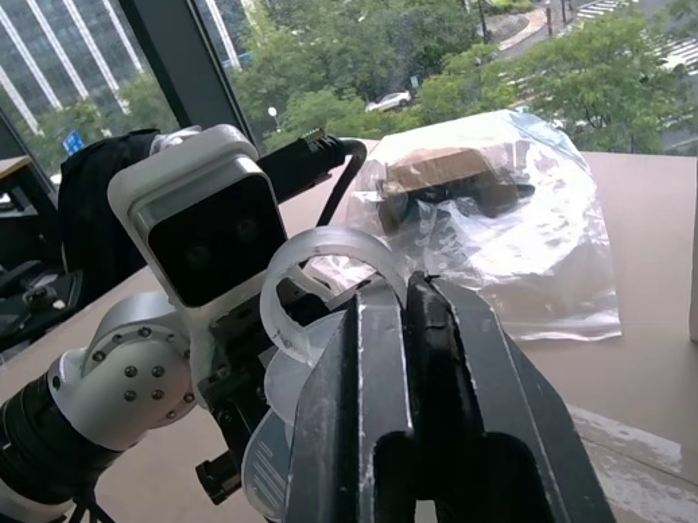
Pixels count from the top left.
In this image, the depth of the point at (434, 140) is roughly five hundred forty-two millimetres.
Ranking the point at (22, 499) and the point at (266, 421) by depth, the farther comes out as the point at (22, 499).
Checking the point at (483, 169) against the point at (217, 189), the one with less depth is the point at (217, 189).
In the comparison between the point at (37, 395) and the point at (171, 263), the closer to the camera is the point at (171, 263).
